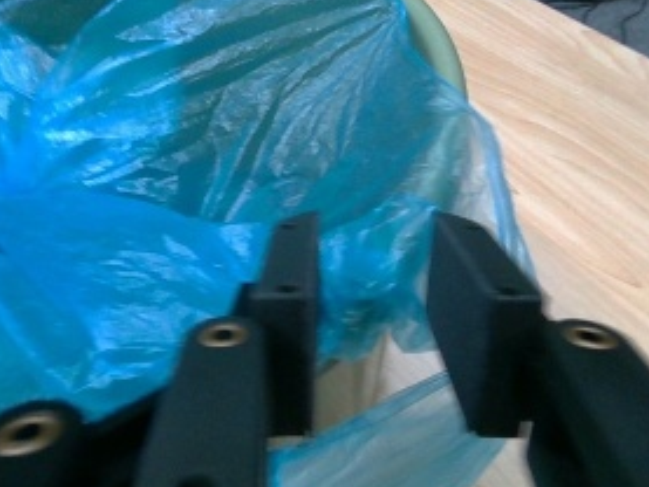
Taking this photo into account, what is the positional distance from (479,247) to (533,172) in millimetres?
318

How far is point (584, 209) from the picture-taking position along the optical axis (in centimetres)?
35.1

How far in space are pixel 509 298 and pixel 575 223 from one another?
1.016 ft

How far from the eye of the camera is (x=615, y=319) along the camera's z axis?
0.305m

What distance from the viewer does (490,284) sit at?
7.5 cm

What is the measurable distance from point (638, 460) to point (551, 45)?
48.1cm

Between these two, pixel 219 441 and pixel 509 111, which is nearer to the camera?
pixel 219 441

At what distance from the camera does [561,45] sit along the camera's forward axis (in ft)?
1.476

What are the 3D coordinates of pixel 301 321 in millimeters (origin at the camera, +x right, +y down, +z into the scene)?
(-3, 11, 73)

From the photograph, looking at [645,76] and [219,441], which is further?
[645,76]

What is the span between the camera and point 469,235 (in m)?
0.091

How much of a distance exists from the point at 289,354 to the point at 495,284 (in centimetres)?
3.2

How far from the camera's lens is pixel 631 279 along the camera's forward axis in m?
0.318

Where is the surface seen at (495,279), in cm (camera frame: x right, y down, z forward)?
(2.6, 0.5, 7.7)

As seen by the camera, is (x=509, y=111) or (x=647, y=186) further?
(x=509, y=111)

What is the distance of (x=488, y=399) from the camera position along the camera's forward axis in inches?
3.00

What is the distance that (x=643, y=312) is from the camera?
306 millimetres
